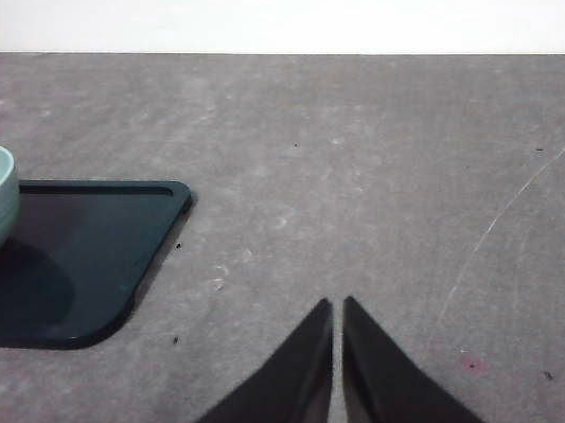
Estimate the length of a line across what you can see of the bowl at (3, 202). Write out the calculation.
True size ≈ 6.4 cm
Edges: (3, 147), (3, 242)
Size in the image = 242 - 147 = 95 px
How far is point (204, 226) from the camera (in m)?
0.35
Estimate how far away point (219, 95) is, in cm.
55.9
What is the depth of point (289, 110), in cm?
51.9
